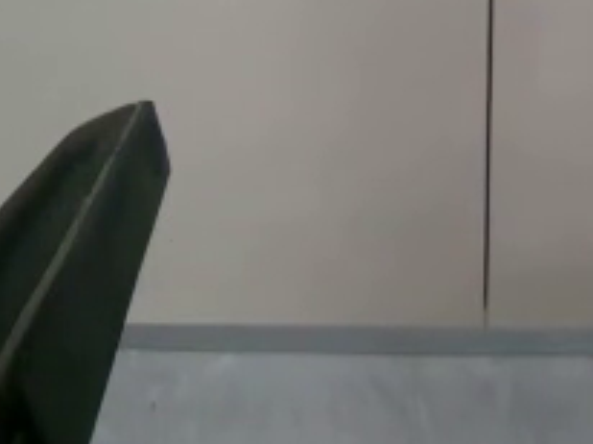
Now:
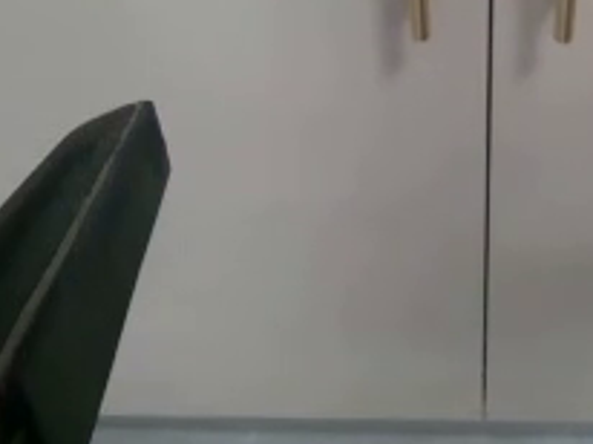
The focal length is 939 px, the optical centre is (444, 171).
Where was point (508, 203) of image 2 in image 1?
[514, 39]
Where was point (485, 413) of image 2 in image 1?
[486, 320]
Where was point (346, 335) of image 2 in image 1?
[329, 219]
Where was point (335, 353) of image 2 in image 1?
[317, 241]
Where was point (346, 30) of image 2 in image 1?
out of view
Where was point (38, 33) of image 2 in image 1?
out of view
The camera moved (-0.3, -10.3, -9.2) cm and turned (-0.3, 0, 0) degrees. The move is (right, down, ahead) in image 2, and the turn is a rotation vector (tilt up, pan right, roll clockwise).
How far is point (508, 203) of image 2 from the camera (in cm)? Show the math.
In image 1: (514, 39)
Lens distortion: small
Corrected for the turn = (514, 39) rotated by (0.3, 0, 0) degrees = (514, 34)
Shift in y = 34 - 203 = -169 px
Pixels from centre = 34 - 171 = -137 px
Depth = (focal length · move down - pixels from centre · move ahead) / shift = (939 · (-10.3) - (-137) · (-9.2)) / (-169) = (-9671.7 - 1260.4) / (-169) = -10932.1 / (-169) = 64.7 cm
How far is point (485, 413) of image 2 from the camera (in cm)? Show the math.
In image 1: (486, 320)
Lens distortion: small
Corrected for the turn = (486, 320) rotated by (0.3, 0, 0) degrees = (486, 315)
Shift in y = 315 - 413 = -98 px
Pixels from centre = 315 - 171 = 144 px
Depth = (focal length · move down - pixels from centre · move ahead) / shift = (939 · (-10.3) - 144 · (-9.2)) / (-98) = (-9671.7 - (-1324.8)) / (-98) = -8346.9 / (-98) = 85.2 cm
